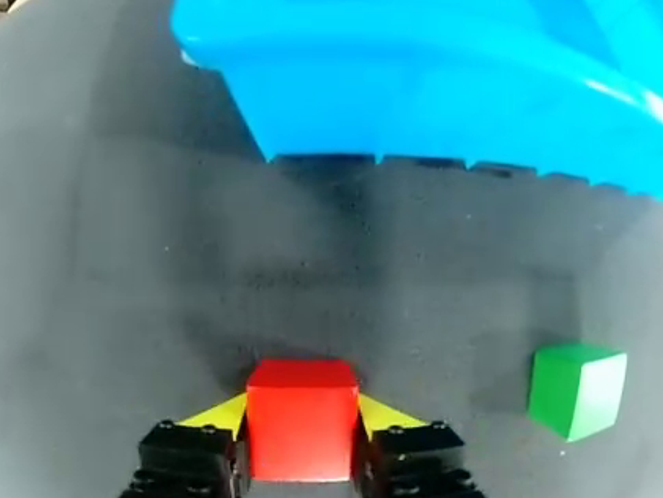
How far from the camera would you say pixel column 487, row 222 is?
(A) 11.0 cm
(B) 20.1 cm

(A)

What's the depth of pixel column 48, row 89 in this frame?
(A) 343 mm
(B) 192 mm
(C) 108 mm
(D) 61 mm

(C)

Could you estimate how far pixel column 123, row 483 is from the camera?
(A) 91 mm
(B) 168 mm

(A)

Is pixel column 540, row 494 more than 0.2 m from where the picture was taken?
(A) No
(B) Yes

(A)

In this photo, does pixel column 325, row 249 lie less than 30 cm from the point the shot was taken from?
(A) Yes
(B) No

(A)

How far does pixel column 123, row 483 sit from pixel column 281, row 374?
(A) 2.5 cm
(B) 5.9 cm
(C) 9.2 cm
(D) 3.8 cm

(C)

